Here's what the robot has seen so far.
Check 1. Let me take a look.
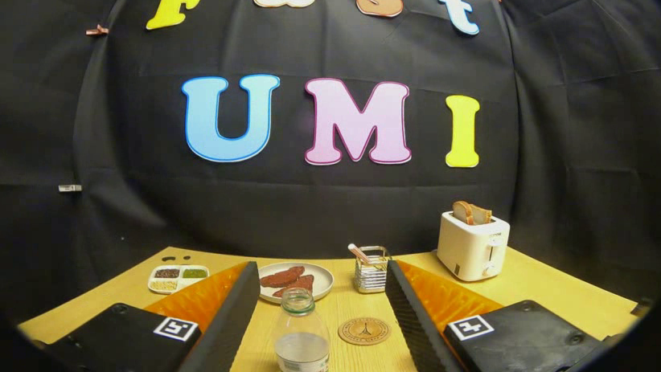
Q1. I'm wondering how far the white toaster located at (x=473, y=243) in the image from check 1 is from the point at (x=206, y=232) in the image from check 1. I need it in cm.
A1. Close to 75.0 cm.

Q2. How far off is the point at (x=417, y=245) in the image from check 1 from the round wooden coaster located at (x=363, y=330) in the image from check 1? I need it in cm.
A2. About 51.7 cm, straight-line.

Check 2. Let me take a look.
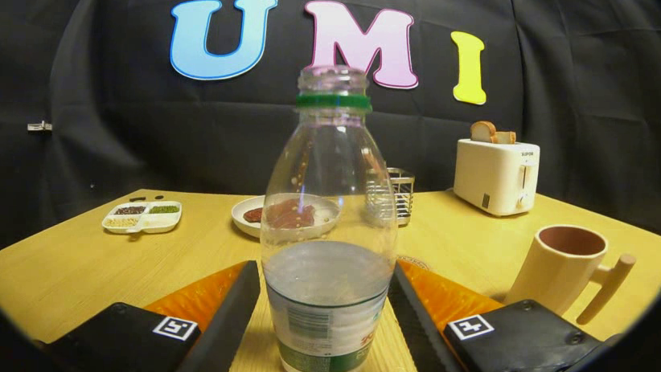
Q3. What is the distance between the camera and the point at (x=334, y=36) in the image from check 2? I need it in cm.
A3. Around 60.6 cm.

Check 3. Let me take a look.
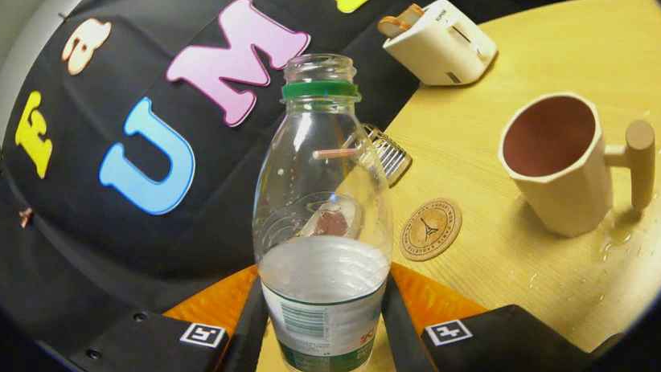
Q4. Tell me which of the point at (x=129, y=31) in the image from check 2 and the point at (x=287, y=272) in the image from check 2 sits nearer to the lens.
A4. The closer one is the point at (x=287, y=272) in the image from check 2.

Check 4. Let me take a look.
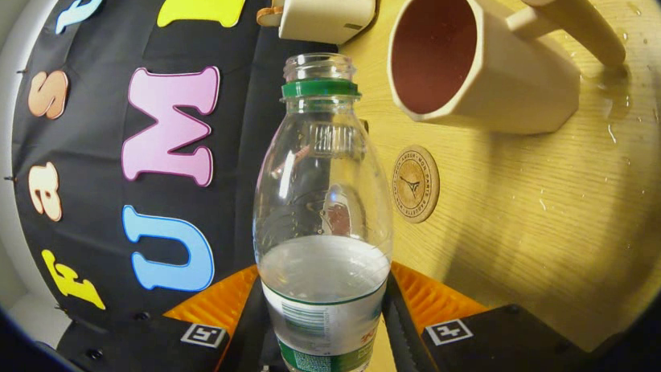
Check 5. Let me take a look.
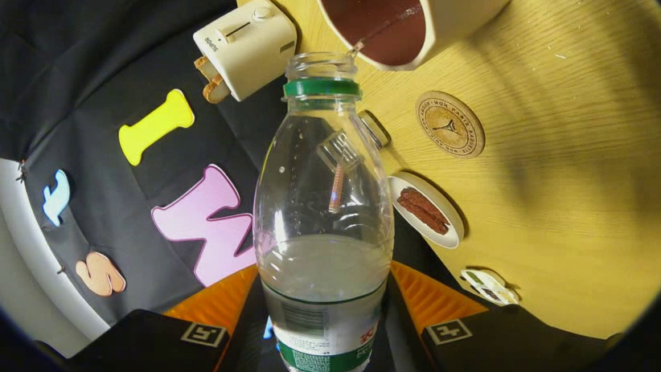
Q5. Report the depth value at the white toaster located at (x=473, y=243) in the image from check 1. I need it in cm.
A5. Looks like 53.1 cm.

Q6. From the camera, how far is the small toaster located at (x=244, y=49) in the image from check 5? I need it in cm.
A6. It's roughly 34.5 cm from the lens.

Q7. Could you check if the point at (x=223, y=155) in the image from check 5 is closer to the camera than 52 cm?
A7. No

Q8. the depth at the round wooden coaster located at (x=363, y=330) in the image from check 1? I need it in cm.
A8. Somewhere near 40.5 cm.

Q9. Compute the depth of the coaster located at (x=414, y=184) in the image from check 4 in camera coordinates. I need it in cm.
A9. The coaster located at (x=414, y=184) in the image from check 4 sits about 30.0 cm away.

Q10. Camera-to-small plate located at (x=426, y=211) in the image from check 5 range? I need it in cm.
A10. The small plate located at (x=426, y=211) in the image from check 5 sits about 48.1 cm away.

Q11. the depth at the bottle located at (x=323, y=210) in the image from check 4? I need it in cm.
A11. The depth is 9.4 cm.

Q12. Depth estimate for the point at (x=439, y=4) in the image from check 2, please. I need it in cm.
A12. It's about 65.3 cm away.

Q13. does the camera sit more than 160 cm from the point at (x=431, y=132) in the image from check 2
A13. No

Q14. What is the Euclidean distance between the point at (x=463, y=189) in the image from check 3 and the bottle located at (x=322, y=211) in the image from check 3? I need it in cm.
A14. approx 29.2 cm

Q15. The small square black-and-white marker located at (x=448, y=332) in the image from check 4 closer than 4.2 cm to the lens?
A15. No

